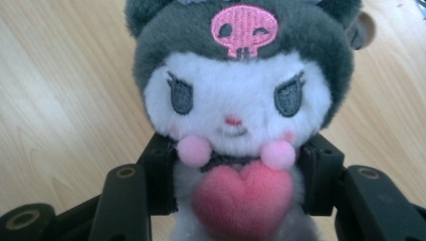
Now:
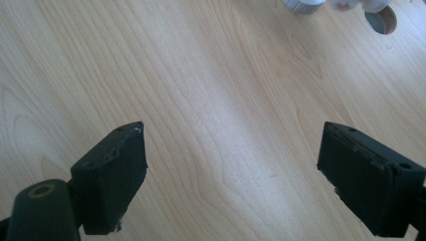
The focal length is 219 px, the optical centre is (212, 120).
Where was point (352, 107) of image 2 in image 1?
hidden
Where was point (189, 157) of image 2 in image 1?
hidden
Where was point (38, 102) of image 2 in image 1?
[43, 138]
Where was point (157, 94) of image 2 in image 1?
[130, 128]
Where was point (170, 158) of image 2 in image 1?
hidden
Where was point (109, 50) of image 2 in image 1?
[89, 92]
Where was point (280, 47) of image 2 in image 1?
hidden
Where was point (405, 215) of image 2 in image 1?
on the gripper
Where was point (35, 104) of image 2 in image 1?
[41, 140]
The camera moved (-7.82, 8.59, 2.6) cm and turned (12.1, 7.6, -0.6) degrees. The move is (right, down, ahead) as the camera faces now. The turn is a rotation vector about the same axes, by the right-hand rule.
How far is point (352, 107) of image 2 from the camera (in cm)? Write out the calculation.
Same point in image 1: hidden, so can't triangulate
Estimated depth ~ 25.1 cm
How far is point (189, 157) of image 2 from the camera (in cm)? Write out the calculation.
Same point in image 1: hidden, so can't triangulate
Estimated depth ~ 20.8 cm
